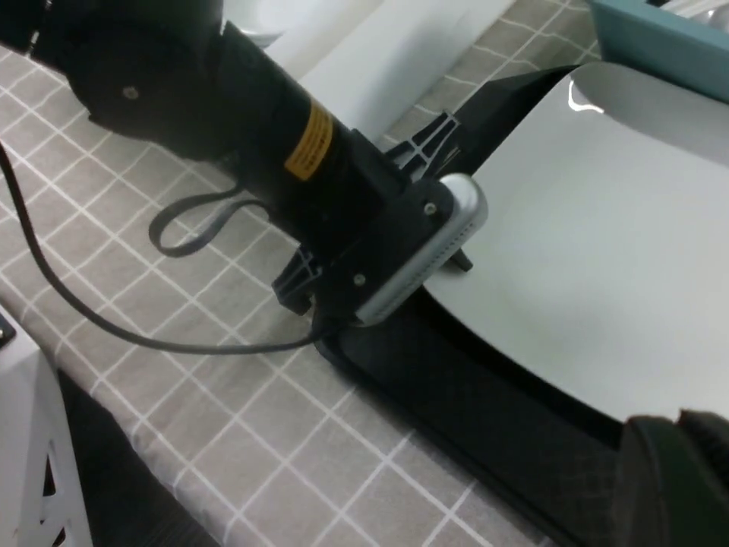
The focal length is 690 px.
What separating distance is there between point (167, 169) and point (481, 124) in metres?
0.254

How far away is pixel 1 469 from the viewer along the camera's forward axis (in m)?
0.500

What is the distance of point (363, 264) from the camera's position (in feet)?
1.116

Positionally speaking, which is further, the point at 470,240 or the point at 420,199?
the point at 470,240

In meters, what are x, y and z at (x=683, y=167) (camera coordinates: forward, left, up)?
(0.452, -0.214, 0.072)

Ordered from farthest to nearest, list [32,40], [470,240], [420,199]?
[470,240]
[420,199]
[32,40]

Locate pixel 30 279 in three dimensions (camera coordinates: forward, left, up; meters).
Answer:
(0.540, 0.249, -0.005)

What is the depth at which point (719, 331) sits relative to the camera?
1.292 ft

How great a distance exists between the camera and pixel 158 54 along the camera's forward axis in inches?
10.96

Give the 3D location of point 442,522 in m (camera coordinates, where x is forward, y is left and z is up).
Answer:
(0.382, -0.044, -0.140)

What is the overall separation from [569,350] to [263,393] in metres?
0.195

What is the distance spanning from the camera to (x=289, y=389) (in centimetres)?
44.6

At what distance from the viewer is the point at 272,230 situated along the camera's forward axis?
20.34 inches

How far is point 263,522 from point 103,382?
0.509ft

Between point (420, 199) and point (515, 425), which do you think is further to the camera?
point (515, 425)

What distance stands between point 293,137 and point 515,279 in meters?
0.193

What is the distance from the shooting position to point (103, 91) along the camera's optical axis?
0.946ft

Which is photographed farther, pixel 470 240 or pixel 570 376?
pixel 470 240

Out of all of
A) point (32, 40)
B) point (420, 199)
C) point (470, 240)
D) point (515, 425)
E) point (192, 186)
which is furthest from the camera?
point (192, 186)

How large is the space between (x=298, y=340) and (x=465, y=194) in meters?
0.193

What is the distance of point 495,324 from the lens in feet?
1.409

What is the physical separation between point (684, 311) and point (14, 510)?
0.466 meters

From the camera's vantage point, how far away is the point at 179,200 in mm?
551
